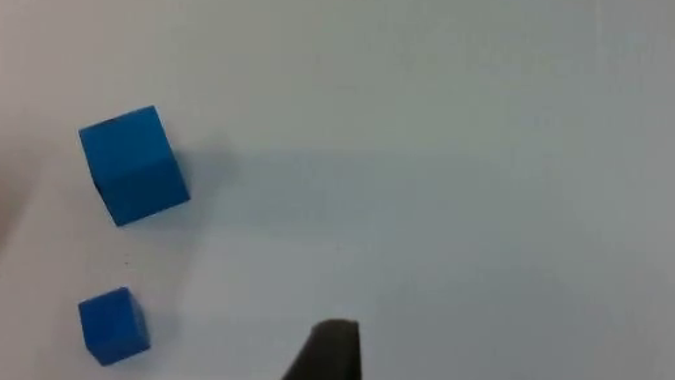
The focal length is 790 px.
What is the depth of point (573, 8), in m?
0.64
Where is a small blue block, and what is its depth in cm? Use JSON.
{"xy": [115, 333], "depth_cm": 44.4}
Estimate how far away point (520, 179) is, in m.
0.53
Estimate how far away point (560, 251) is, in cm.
49.5
